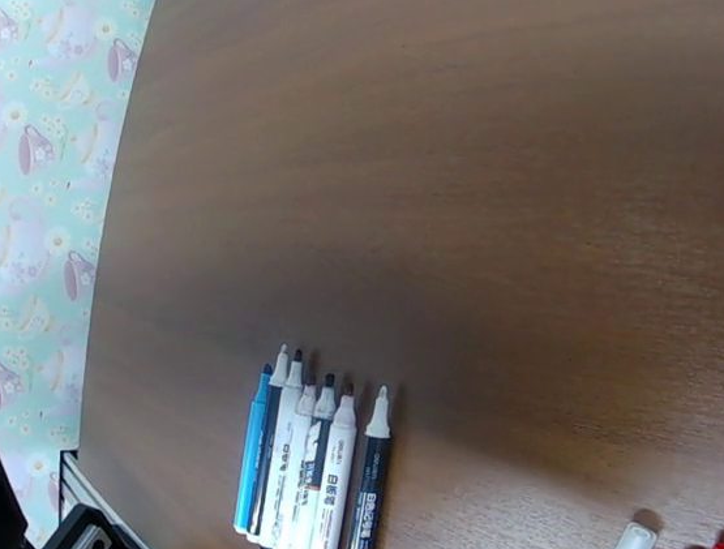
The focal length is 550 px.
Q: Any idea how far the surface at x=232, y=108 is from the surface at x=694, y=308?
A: About 40 centimetres
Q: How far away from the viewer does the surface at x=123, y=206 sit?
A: About 61 centimetres
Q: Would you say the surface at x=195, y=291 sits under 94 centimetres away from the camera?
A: Yes
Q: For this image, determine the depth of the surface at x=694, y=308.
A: About 19 centimetres
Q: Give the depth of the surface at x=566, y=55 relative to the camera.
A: About 25 centimetres
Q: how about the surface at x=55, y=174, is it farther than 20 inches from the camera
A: Yes
